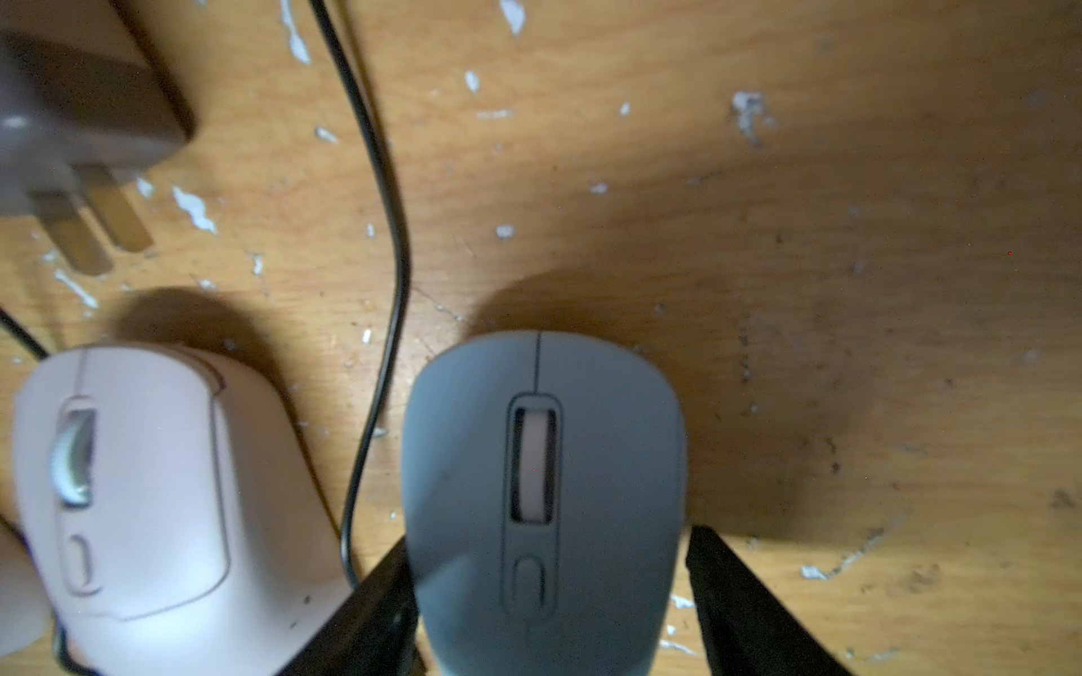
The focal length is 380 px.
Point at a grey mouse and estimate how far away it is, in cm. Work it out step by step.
Pixel: (546, 442)
Edge pixels: (403, 503), (683, 503)
Apparent size = 683 - 403 = 280 px
Physical size: about 5.2 cm
Depth = focal length * physical size / apparent size = 380 * 5.2 / 280 = 7.1 cm
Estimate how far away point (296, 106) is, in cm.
7.8
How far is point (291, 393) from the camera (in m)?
0.101
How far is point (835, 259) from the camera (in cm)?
7.7
